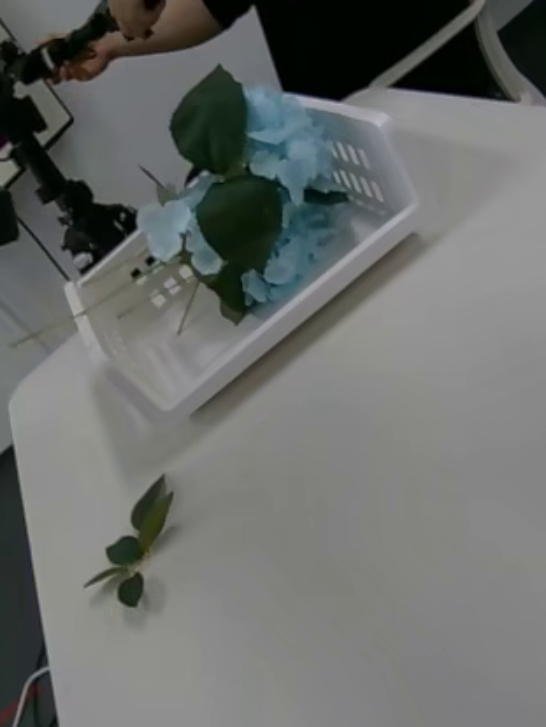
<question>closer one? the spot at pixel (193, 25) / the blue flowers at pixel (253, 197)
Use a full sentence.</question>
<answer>Between the spot at pixel (193, 25) and the blue flowers at pixel (253, 197), the lens is nearest to the blue flowers at pixel (253, 197).</answer>
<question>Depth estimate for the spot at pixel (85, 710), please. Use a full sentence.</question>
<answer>The depth of the spot at pixel (85, 710) is 52.3 cm.</answer>
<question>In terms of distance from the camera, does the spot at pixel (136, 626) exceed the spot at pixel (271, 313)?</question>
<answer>No.</answer>
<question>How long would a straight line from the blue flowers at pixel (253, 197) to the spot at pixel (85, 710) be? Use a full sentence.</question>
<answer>The real-world distance between the blue flowers at pixel (253, 197) and the spot at pixel (85, 710) is approximately 50.0 cm.</answer>
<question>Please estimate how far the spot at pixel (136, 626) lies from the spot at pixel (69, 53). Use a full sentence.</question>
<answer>The spot at pixel (136, 626) and the spot at pixel (69, 53) are 93.8 cm apart.</answer>
